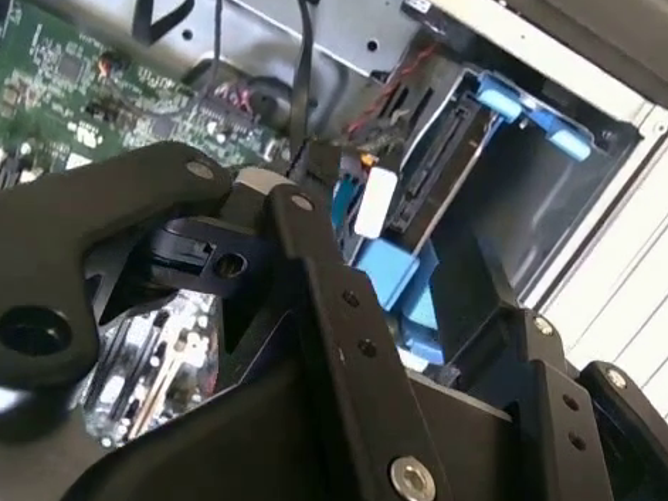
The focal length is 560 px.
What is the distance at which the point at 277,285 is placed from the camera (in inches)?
3.96

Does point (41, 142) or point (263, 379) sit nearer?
point (263, 379)

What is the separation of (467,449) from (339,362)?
0.024 meters

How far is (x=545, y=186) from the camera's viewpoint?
0.252 m

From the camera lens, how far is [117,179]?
3.71 inches

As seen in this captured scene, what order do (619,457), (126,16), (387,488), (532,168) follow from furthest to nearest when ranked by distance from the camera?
(126,16) → (532,168) → (619,457) → (387,488)

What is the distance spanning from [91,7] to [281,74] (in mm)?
109

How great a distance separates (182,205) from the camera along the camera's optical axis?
0.325ft

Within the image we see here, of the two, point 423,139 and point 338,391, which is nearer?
point 338,391

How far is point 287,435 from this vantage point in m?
0.072

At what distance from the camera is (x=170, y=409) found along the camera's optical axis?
41.4 centimetres

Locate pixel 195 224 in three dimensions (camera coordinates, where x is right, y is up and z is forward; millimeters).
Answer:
(-25, 5, 102)

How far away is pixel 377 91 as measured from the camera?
33.6cm

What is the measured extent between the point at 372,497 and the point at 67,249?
0.050 meters

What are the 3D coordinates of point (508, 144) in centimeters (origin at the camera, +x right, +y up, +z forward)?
(9.6, 5.9, 30.1)

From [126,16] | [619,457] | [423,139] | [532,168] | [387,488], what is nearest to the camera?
[387,488]

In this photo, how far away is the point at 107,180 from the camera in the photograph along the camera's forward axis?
92mm

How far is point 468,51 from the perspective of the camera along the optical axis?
8.08 inches

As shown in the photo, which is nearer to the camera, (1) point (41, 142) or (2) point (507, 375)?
(2) point (507, 375)

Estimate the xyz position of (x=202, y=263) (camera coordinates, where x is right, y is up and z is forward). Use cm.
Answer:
(-2.4, -0.2, 10.7)

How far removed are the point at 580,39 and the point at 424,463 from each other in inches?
6.37

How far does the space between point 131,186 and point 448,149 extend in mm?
142
